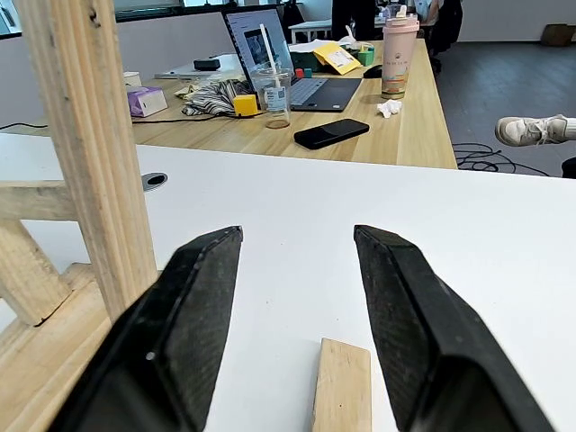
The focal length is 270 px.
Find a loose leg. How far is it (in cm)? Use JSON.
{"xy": [342, 396], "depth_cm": 17.1}
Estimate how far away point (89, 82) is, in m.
0.124
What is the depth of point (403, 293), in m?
0.061
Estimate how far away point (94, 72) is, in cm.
12.4
